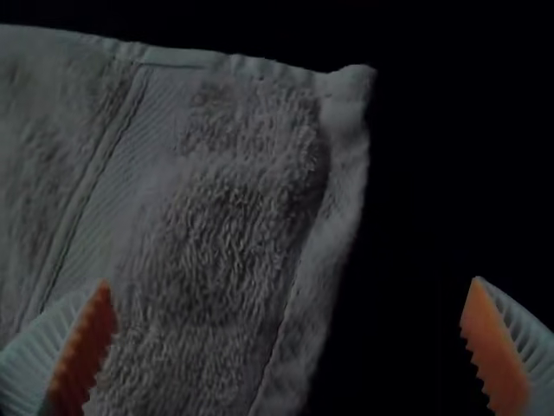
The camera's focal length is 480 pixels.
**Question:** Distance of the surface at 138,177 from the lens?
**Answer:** 139 mm.

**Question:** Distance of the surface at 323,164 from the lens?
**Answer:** 135 mm.

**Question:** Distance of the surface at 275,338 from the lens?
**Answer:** 121 mm.

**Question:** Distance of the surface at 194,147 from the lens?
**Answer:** 140 mm.

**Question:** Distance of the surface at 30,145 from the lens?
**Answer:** 147 mm.

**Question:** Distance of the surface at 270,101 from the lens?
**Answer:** 145 mm.

